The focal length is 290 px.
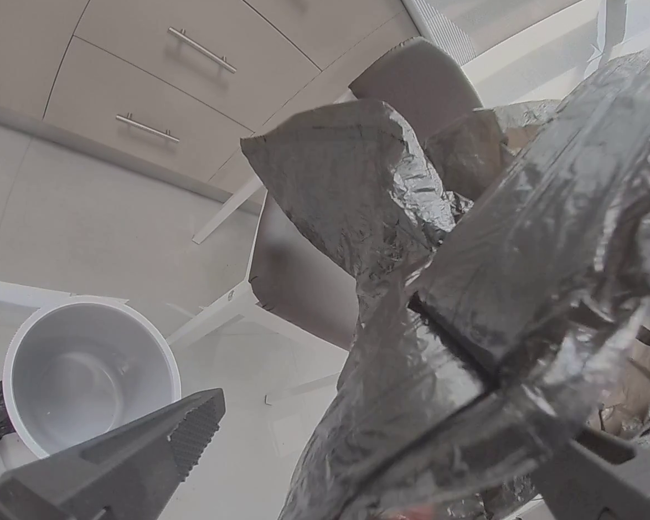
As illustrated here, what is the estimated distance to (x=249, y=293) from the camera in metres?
0.353

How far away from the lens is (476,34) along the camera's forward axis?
3.277 ft

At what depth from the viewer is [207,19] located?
0.396m

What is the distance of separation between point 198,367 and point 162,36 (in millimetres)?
705

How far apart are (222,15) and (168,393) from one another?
0.621 m

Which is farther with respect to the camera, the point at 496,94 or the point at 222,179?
the point at 496,94

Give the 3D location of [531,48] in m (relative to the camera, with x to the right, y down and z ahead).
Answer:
(0.972, -1.027, 0.965)

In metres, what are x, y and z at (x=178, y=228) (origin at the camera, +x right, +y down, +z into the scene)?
(-0.422, -0.089, 0.779)

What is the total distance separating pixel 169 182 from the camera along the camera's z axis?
81.1cm

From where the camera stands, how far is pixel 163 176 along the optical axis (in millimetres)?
779

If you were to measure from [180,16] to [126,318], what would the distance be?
0.501m

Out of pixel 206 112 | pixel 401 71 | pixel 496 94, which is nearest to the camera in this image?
pixel 401 71

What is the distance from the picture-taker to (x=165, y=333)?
625 millimetres

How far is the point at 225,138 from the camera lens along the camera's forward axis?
66.2cm

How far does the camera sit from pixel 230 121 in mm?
619

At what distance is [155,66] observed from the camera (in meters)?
0.446

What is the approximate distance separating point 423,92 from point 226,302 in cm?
50.6

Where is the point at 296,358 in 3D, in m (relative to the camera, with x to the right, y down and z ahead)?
(-0.096, 0.323, 0.916)

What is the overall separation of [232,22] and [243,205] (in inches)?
24.69

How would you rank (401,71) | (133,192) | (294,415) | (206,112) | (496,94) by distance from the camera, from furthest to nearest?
(496,94), (294,415), (133,192), (206,112), (401,71)

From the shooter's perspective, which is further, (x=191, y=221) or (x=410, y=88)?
(x=191, y=221)

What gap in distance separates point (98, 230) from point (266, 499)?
30.11 inches

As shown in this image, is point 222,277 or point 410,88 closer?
point 410,88
